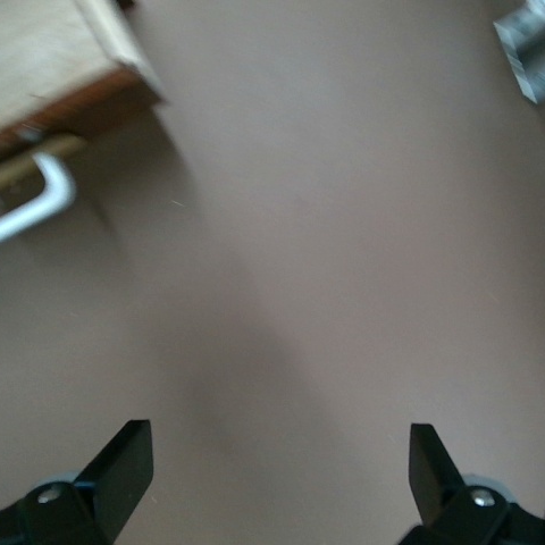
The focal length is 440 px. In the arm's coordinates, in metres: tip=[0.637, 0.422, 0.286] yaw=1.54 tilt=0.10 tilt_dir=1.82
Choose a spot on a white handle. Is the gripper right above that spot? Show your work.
White handle: at (57, 195)
Where the gripper would land: (273, 308)
Offset right in the picture ≈ -0.140 m
Offset up in the picture ≈ 0.102 m
Picture right, in the arm's axes = (cos(yaw), sin(yaw)) = (cos(1.54), sin(1.54)) = (0.031, 1.000)
Picture up, in the arm's axes = (-sin(yaw), cos(yaw)) = (-1.000, 0.031)
Move = offset right * picture right + offset up * picture up = -0.140 * (0.031, 1.000) + 0.102 * (-1.000, 0.031) = (-0.106, -0.137) m
New position = tip + move = (0.637, 0.422) + (-0.106, -0.137) = (0.531, 0.285) m
Length of the move = sqrt((-0.106)^2 + (-0.137)^2) = 0.173 m
Lined up (within 0.02 m)? 0.173 >= 0.02, so no
